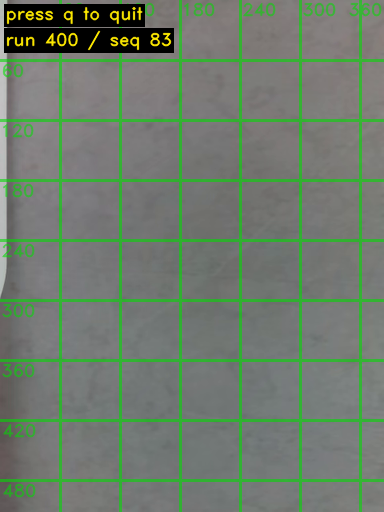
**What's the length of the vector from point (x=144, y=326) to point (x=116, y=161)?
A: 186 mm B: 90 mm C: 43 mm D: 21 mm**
A: 186 mm

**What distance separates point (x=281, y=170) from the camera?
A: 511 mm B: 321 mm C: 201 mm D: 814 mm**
A: 511 mm

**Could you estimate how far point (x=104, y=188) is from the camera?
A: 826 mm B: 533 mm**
B: 533 mm

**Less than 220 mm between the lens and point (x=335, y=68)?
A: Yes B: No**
B: No

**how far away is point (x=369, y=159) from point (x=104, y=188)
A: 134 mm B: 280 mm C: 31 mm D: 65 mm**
B: 280 mm

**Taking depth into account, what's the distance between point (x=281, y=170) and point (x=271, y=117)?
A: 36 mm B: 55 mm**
B: 55 mm

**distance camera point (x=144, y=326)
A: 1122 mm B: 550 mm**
B: 550 mm

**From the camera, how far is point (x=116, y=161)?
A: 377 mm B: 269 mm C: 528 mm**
C: 528 mm

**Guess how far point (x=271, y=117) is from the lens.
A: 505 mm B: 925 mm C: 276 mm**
A: 505 mm

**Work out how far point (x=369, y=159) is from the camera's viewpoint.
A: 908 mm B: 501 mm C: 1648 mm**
B: 501 mm

